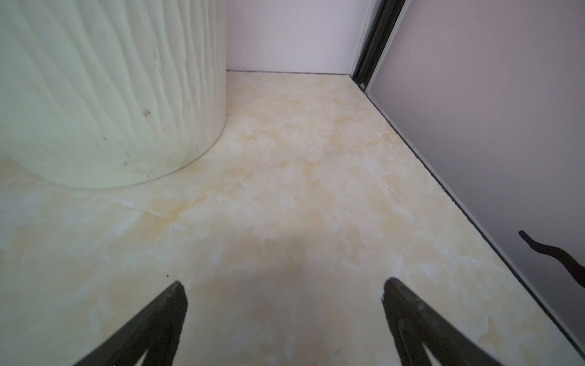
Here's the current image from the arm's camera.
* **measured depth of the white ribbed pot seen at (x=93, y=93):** 0.128 meters
